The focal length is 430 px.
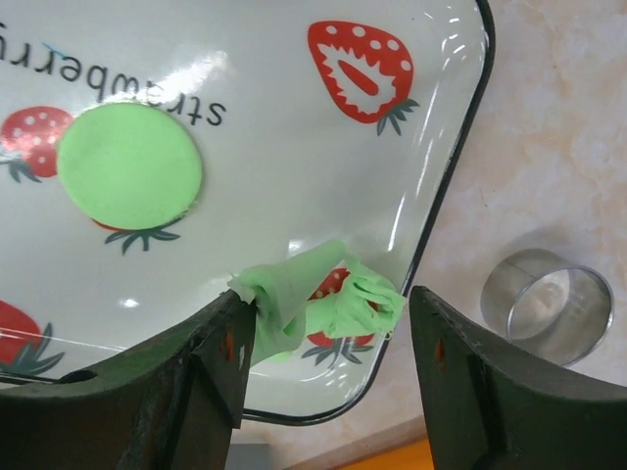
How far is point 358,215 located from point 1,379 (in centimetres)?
20.8

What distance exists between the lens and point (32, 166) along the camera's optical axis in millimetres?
214

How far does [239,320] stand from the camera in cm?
12.8

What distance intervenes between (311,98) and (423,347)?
14.5 centimetres

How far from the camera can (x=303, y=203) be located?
23.4 cm

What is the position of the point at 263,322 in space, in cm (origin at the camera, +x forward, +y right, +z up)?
(15.5, -1.8, -3.2)

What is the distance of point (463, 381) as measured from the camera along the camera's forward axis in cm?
8.6

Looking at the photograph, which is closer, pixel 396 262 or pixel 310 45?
pixel 310 45

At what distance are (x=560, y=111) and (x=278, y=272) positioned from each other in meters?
0.20

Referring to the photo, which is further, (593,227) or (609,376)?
(609,376)

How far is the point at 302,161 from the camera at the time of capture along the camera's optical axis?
22.8 centimetres

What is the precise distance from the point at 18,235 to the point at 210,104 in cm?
11.8

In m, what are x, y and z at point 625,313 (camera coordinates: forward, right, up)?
(0.289, 0.226, -0.057)

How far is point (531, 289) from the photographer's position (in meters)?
0.27

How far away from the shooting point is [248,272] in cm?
14.9

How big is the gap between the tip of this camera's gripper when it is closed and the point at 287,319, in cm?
2.0

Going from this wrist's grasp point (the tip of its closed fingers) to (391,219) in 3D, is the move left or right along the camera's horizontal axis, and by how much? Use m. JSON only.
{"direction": "right", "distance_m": 0.039}

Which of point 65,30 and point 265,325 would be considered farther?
point 65,30

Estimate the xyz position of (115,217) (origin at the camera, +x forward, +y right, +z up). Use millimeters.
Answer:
(221, -100, 9)

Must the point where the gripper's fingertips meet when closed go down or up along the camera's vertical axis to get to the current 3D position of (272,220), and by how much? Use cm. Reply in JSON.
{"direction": "up", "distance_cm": 2.9}

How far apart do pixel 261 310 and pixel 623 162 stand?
251 millimetres

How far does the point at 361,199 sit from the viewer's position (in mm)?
238

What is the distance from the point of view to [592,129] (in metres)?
0.25

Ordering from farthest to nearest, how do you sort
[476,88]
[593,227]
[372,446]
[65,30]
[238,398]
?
[372,446]
[593,227]
[476,88]
[65,30]
[238,398]

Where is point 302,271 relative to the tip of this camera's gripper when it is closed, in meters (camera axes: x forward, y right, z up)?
(0.014, -0.010, 0.007)

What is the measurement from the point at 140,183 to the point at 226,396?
13.9cm

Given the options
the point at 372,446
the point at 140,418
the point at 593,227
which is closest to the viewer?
the point at 140,418
